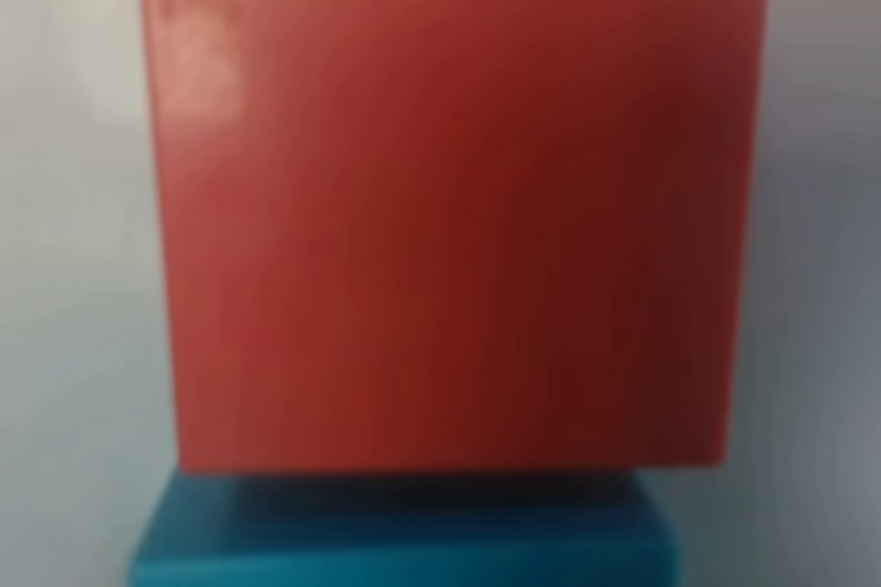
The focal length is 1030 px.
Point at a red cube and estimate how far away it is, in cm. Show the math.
Position in the image: (454, 193)
Edges: (163, 222), (744, 222)
Apparent size = 744 - 163 = 581 px
Physical size ≈ 4.4 cm
Distance = focal length * physical size / apparent size = 1030 * 4.4 / 581 = 7.8 cm
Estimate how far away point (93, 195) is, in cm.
12.0
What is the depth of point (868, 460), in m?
0.133
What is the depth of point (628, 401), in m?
0.082
